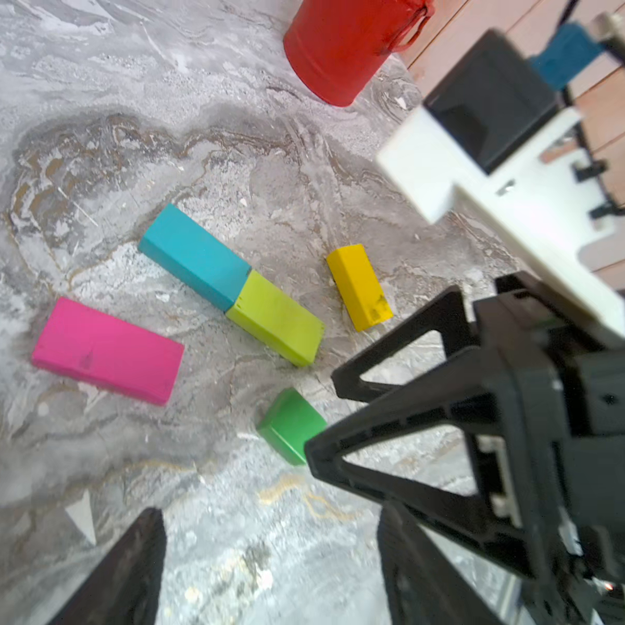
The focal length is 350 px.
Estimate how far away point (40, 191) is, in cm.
17.9
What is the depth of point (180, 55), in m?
0.260
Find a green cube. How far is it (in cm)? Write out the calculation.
Position in the image: (292, 422)
Edge pixels: (274, 448), (312, 407)
Size in the image = √((312 − 274)² + (448 − 407)²) = 56 px
Actual size ≈ 3.0 cm
Depth = focal length × actual size / size in the image = 350 × 3.0 / 56 = 18.8 cm
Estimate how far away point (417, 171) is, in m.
0.110
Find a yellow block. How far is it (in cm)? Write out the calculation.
Position in the image: (362, 294)
Edge pixels: (341, 247), (375, 324)
Size in the image = √((375 − 341)² + (324 − 247)²) = 84 px
Actual size ≈ 5.9 cm
Depth = focal length × actual size / size in the image = 350 × 5.9 / 84 = 24.6 cm
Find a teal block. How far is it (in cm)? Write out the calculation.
Position in the image: (178, 244)
Edge pixels: (152, 224), (240, 291)
Size in the image = √((240 − 152)² + (291 − 224)²) = 111 px
Actual size ≈ 5.8 cm
Depth = focal length × actual size / size in the image = 350 × 5.8 / 111 = 18.3 cm
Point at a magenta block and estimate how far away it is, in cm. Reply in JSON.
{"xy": [91, 348], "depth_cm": 15.6}
